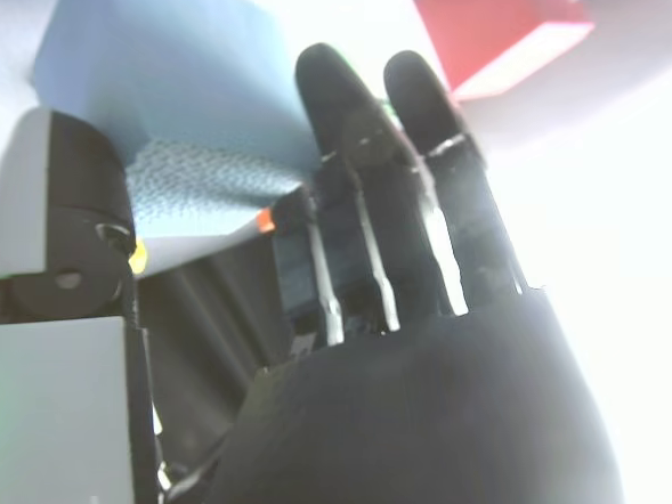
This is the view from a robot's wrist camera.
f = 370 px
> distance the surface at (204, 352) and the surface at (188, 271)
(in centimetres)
around 20cm
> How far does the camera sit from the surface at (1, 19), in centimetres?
around 14cm
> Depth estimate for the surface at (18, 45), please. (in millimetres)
around 152mm
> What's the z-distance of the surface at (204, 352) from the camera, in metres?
around 0.87m
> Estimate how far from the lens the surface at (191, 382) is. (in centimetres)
around 84cm
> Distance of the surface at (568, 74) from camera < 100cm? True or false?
true
